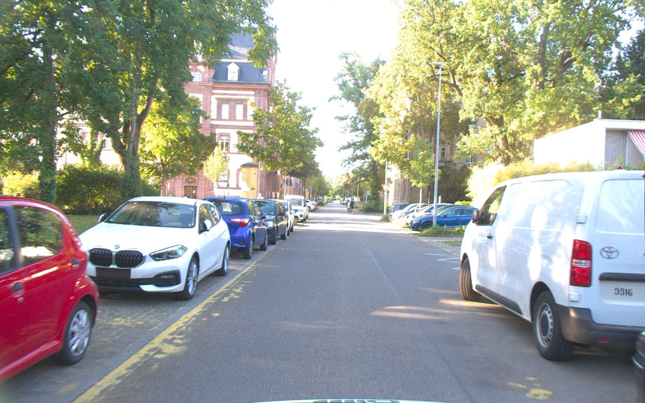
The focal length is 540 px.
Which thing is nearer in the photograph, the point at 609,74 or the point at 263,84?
the point at 609,74

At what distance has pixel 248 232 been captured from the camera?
1362 centimetres

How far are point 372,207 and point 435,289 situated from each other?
65.9 m

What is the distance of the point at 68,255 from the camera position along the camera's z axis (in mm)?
4651

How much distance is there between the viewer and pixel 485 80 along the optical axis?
4804cm

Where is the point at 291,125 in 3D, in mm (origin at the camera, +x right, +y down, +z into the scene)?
(-2286, -4385, 34219)

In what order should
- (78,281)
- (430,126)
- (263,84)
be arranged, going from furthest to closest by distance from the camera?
(263,84)
(430,126)
(78,281)

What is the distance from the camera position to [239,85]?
228 ft

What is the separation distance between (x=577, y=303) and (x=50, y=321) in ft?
15.0

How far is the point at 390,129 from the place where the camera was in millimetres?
46264

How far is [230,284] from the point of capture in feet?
32.5

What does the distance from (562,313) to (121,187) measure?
28.3 meters

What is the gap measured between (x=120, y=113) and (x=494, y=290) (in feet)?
34.1

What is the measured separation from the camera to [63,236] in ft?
15.3

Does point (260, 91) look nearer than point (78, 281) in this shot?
No

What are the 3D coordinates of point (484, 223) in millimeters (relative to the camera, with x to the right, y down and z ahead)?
(2388, 362, 8285)

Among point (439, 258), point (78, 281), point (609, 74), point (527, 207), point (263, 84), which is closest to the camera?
point (78, 281)

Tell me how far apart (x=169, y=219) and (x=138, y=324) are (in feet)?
14.5

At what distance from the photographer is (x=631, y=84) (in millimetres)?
40885

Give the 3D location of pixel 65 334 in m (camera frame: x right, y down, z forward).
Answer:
(-2.16, 1.07, 4.45)

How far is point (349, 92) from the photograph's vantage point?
71.9 metres

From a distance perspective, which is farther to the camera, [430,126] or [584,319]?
[430,126]

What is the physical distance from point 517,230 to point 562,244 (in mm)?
1264
